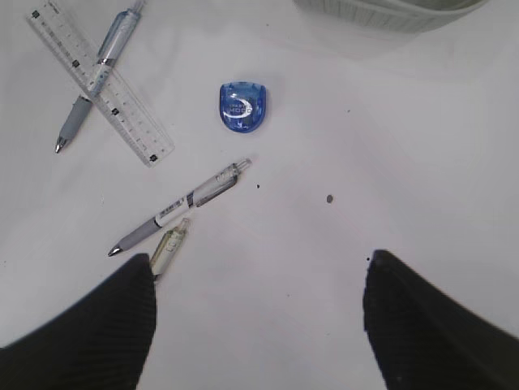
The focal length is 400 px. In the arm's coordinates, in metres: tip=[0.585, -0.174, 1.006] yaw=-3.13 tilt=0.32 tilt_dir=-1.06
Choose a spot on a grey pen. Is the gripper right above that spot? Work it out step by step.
Grey pen: at (225, 179)
Spot straight below the gripper: (293, 172)
Gap right in the picture: about -0.055 m
Gap up in the picture: about -0.005 m
Picture right, in the arm's axes = (cos(yaw), sin(yaw)) = (cos(-3.13), sin(-3.13)) = (-1.000, -0.012)
Picture up, in the arm's axes = (-sin(yaw), cos(yaw)) = (0.012, -1.000)
Move = gap right * picture right + gap up * picture up = -0.055 * (-1.000, -0.012) + (-0.005) * (0.012, -1.000) = (0.055, 0.006) m
Goal = tip + move = (0.585, -0.174) + (0.055, 0.006) = (0.640, -0.168) m
Length of the move = sqrt(0.055^2 + 0.006^2) = 0.055 m
Lined up (within 0.02 m)? 0.055 >= 0.02, so no
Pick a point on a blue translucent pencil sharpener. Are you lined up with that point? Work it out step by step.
Blue translucent pencil sharpener: at (242, 99)
Spot straight below the gripper: (293, 172)
Gap right in the picture: about -0.040 m
Gap up in the picture: about 0.059 m
Picture right, in the arm's axes = (cos(yaw), sin(yaw)) = (cos(-3.13), sin(-3.13)) = (-1.000, -0.012)
Picture up, in the arm's axes = (-sin(yaw), cos(yaw)) = (0.012, -1.000)
Move = gap right * picture right + gap up * picture up = -0.040 * (-1.000, -0.012) + 0.059 * (0.012, -1.000) = (0.041, -0.059) m
Goal = tip + move = (0.585, -0.174) + (0.041, -0.059) = (0.626, -0.233) m
Length of the move = sqrt(0.041^2 + (-0.059)^2) = 0.072 m
Lined up (within 0.02 m)? 0.072 >= 0.02, so no
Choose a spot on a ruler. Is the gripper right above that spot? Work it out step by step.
Ruler: at (53, 23)
Spot straight below the gripper: (293, 172)
Gap right in the picture: about -0.210 m
Gap up in the picture: about 0.126 m
Picture right, in the arm's axes = (cos(yaw), sin(yaw)) = (cos(-3.13), sin(-3.13)) = (-1.000, -0.012)
Picture up, in the arm's axes = (-sin(yaw), cos(yaw)) = (0.012, -1.000)
Move = gap right * picture right + gap up * picture up = -0.210 * (-1.000, -0.012) + 0.126 * (0.012, -1.000) = (0.212, -0.123) m
Goal = tip + move = (0.585, -0.174) + (0.212, -0.123) = (0.797, -0.297) m
Length of the move = sqrt(0.212^2 + (-0.123)^2) = 0.245 m
Lined up (within 0.02 m)? 0.245 >= 0.02, so no
